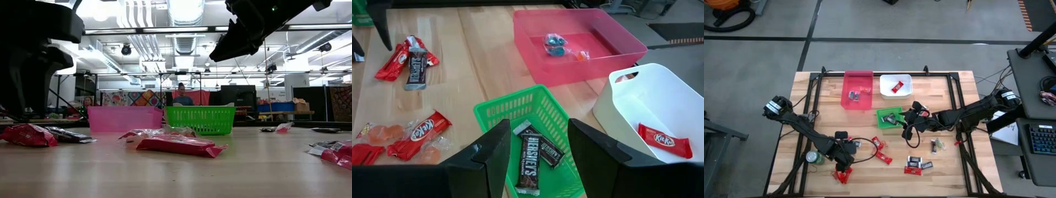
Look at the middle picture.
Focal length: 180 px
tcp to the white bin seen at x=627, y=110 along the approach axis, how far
21.9 cm

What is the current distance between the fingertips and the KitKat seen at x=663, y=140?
29.0 cm

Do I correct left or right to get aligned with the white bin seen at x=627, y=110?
right

